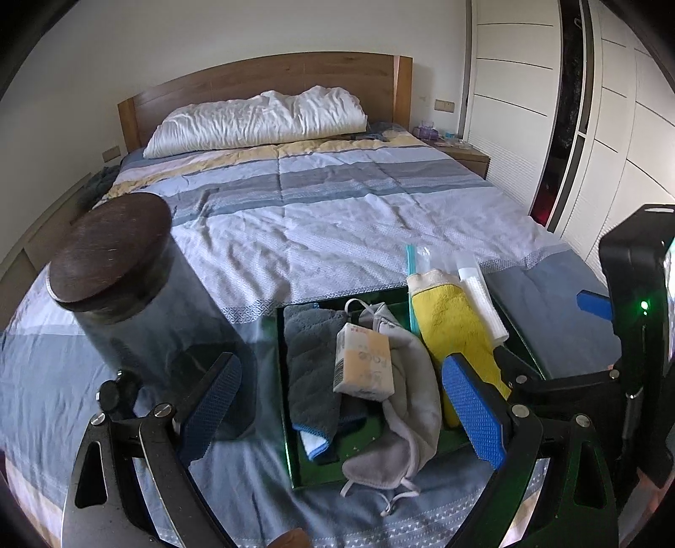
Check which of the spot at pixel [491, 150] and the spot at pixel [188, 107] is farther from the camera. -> The spot at pixel [491, 150].
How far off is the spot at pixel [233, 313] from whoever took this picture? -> 14.3 inches.
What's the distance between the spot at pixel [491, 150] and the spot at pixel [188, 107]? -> 71.7 inches.
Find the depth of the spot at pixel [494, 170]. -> 53.8 inches.
